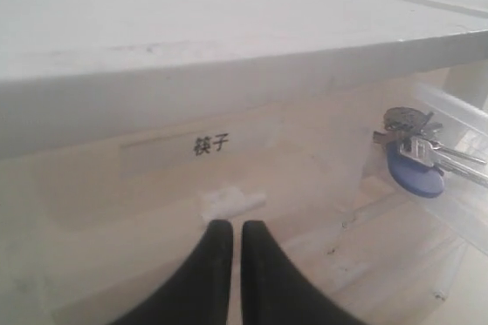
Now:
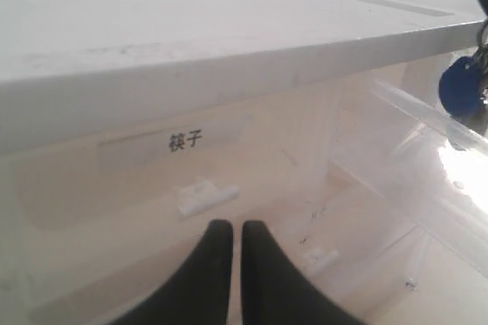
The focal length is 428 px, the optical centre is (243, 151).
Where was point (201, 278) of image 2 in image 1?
on the gripper
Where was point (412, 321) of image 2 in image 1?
[437, 324]
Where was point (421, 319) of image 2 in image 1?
[446, 323]
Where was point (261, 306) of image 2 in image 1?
on the gripper
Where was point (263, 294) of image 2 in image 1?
on the gripper
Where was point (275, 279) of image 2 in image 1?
on the gripper
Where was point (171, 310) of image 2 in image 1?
on the gripper
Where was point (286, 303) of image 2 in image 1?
on the gripper
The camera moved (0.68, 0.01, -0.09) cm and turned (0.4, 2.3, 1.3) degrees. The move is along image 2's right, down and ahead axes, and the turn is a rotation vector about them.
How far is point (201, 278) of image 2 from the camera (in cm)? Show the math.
Same point in image 1: it moves with the camera, so can't triangulate
Estimated depth: about 8.2 cm
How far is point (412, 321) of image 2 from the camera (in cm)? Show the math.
Same point in image 1: (437, 324)
Lens distortion: small
Corrected for the turn = (437, 324) rotated by (-0.4, -2.3, -1.3) degrees = (421, 320)
Disparity in x = 421 - 412 = 9 px, too small to triangulate
Estimated depth: about 35.0 cm
